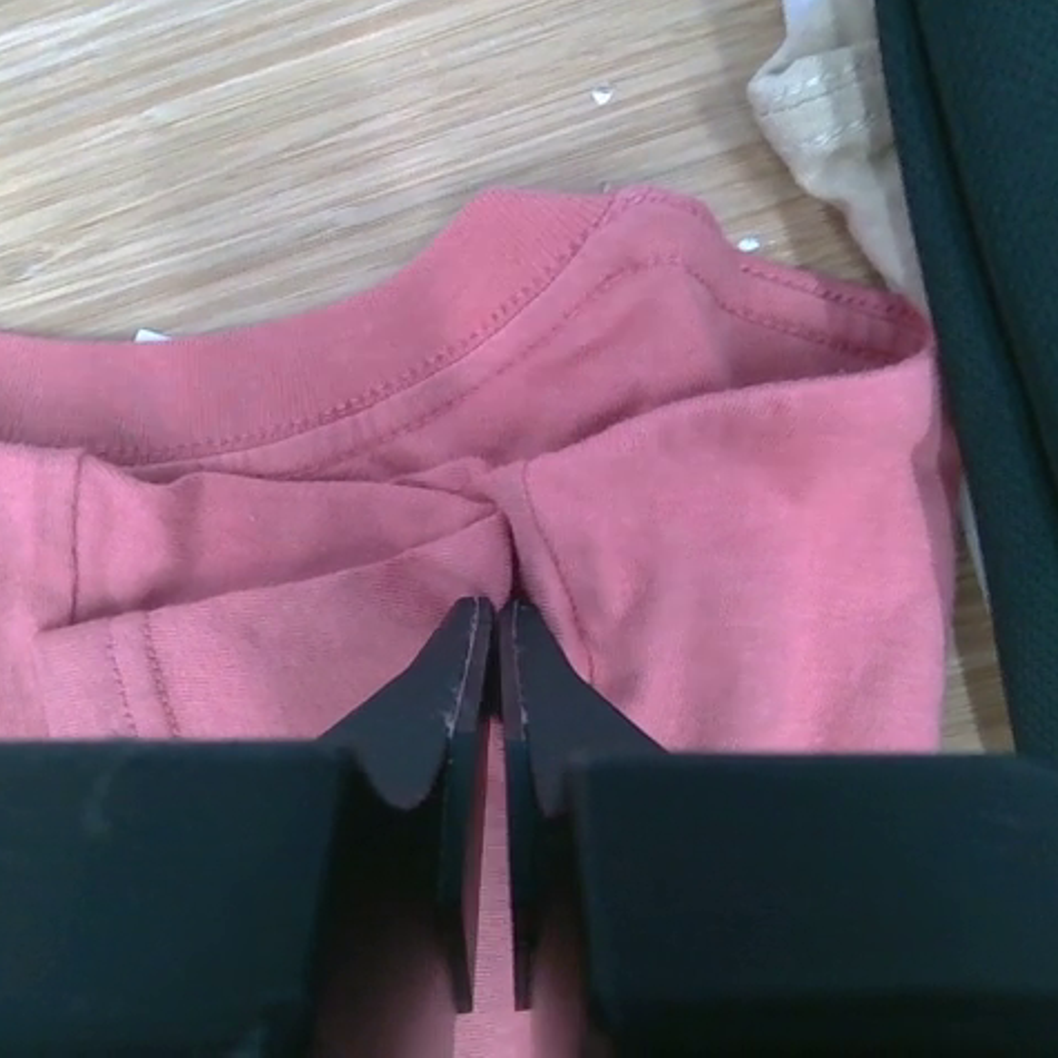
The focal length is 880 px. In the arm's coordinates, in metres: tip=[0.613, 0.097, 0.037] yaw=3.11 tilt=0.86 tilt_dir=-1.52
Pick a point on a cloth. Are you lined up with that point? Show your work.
Cloth: at (651, 428)
Where the gripper would land if it went straight down: (496, 622)
Offset right in the picture ≈ 0.026 m
Offset up in the picture ≈ 0.034 m
Picture right, in the arm's axes = (cos(yaw), sin(yaw)) = (cos(3.11), sin(3.11)) = (-1.000, 0.032)
Picture up, in the arm's axes = (-sin(yaw), cos(yaw)) = (-0.032, -1.000)
Move = offset right × picture right + offset up × picture up = 0.026 × (-1.000, 0.032) + 0.034 × (-0.032, -1.000) = (-0.027, -0.033) m
New position = tip + move = (0.613, 0.097) + (-0.027, -0.033) = (0.586, 0.064) m
Length of the move = √((-0.027)² + (-0.033)²) = 0.043 m
Lined up (within 0.02 m)? 0.043 ≥ 0.02, so no
